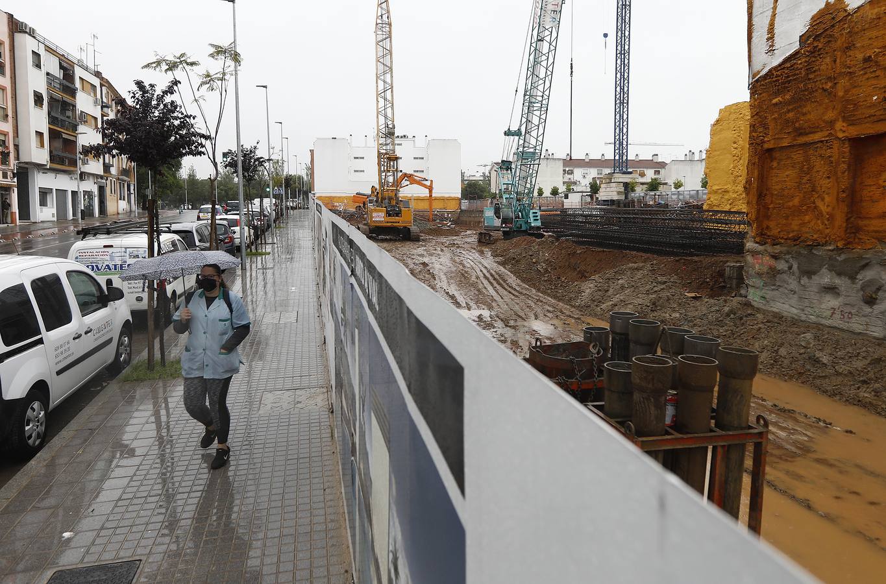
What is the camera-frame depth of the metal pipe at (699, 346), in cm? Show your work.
Edges: (683, 343), (718, 349)
Physical size across the line of sight ≈ 20.4 cm
Size in pixels = √((718 - 683)² + (349 - 343)²) = 36 px
Focal length ≈ 640 px
Distance from the camera = focal length × physical size / size in pixels = 640 × 20.4 / 36 = 362.7 cm
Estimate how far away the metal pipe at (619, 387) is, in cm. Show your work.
Edges: (617, 361), (618, 421)
Physical size across the line of sight ≈ 30.3 cm
Size in pixels = √((618 - 617)² + (421 - 361)²) = 60 px
Distance from the camera = focal length × physical size / size in pixels = 640 × 30.3 / 60 = 323.2 cm
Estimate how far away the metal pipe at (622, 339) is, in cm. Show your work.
Edges: (624, 311), (622, 361)
Physical size across the line of sight ≈ 32.8 cm
Size in pixels = √((624 - 622)² + (361 - 311)²) = 50 px
Distance from the camera = focal length × physical size / size in pixels = 640 × 32.8 / 50 = 419.8 cm
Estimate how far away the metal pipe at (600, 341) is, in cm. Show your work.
Edges: (602, 326), (602, 362)
Physical size across the line of sight ≈ 23.5 cm
Size in pixels = 362 - 326 = 36 px
Distance from the camera = focal length × physical size / size in pixels = 640 × 23.5 / 36 = 417.8 cm
